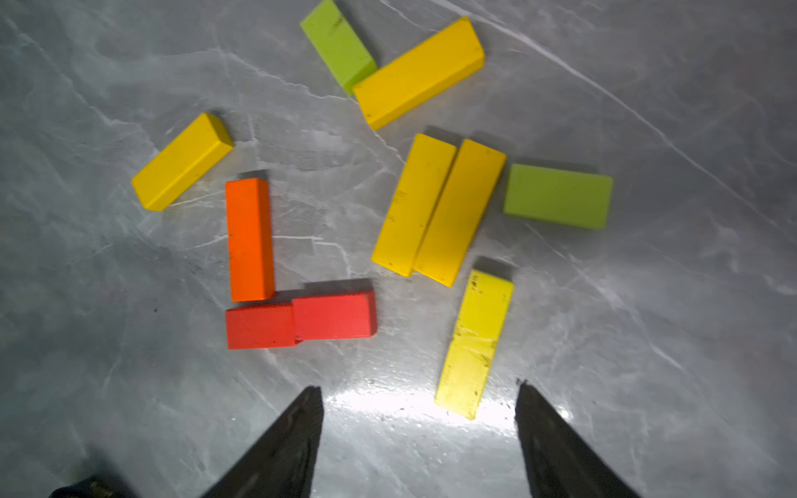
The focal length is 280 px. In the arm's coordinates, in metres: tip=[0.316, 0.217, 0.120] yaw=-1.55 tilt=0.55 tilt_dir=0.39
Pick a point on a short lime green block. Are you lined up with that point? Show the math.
Short lime green block: pixel (558, 196)
Going straight down, the gripper lands at: (442, 326)
Offset right in the image ~ 0.074 m
Offset up in the image ~ 0.083 m
Image right, in the arm's axes = (cos(yaw), sin(yaw)) = (cos(-1.55), sin(-1.55)) = (0.021, -1.000)
Image up, in the arm's axes = (-sin(yaw), cos(yaw)) = (1.000, 0.021)
Move = offset right * image right + offset up * image up = 0.074 * (0.021, -1.000) + 0.083 * (1.000, 0.021) = (0.085, -0.072) m
Goal = tip + move = (0.316, 0.217) + (0.085, -0.072) = (0.401, 0.145) m
Distance to move = sqrt(0.085**2 + (-0.072)**2) = 0.111 m
Lined up (within 0.02 m)? 0.111 >= 0.02, so no
